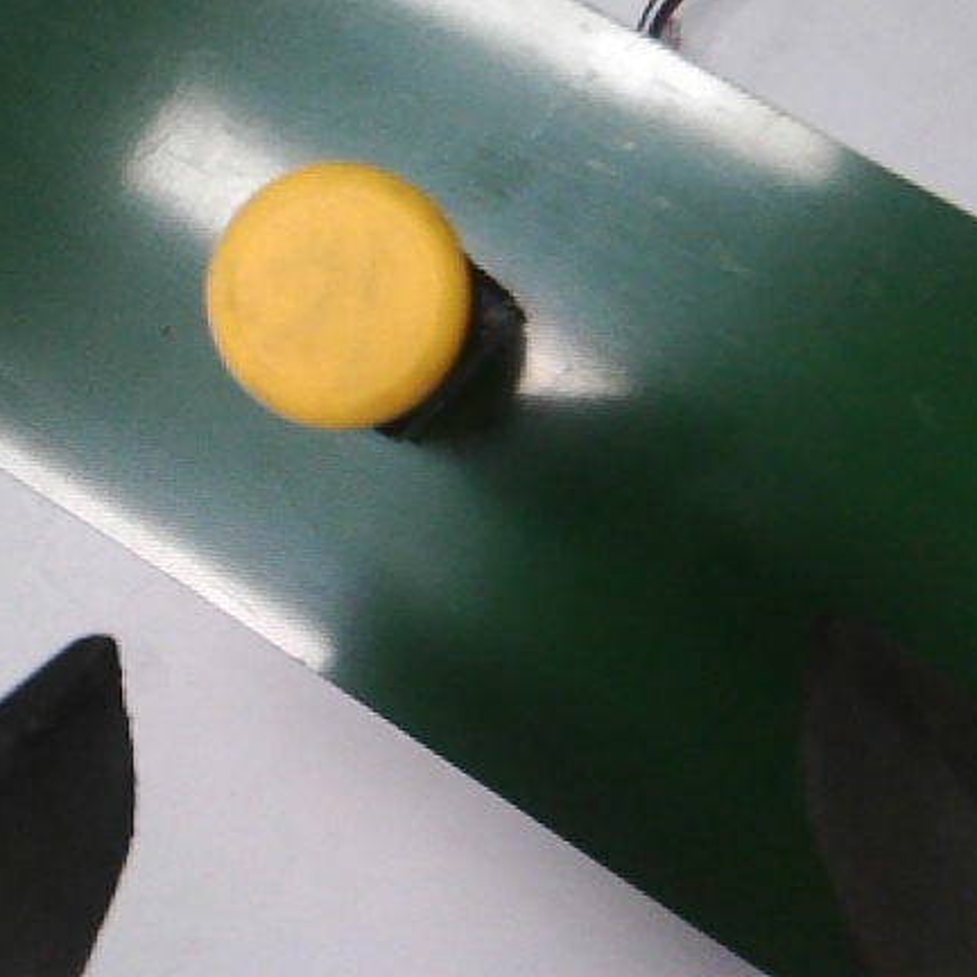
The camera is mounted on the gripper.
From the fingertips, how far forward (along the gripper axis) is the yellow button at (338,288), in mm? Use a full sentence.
The fingertips would draw level with the yellow button at (338,288) after a forward move of 29 mm.
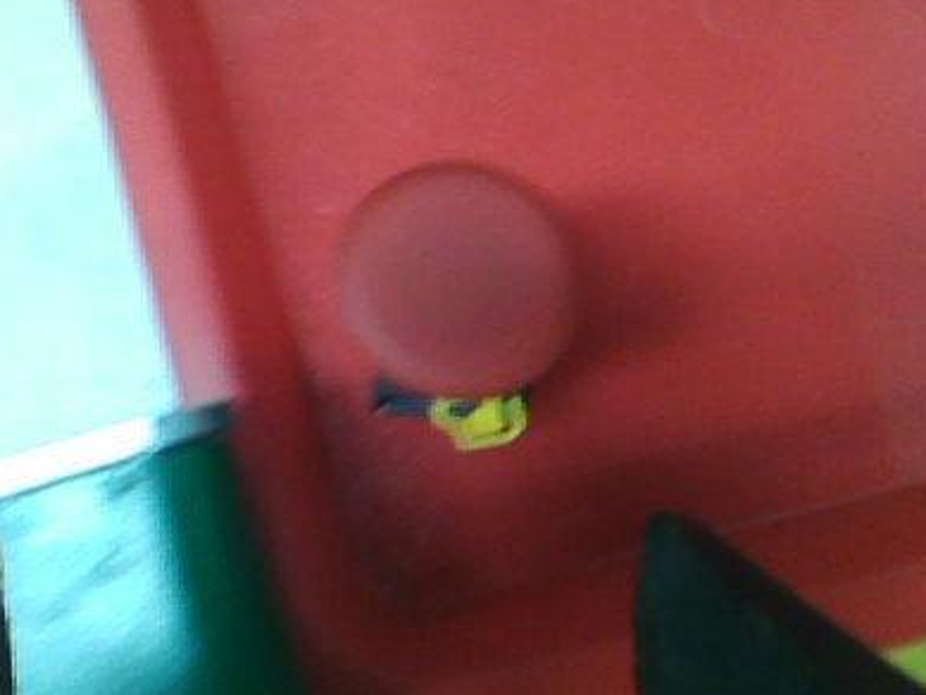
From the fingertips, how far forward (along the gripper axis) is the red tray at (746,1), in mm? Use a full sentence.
The fingertips would draw level with the red tray at (746,1) after a forward move of 165 mm.
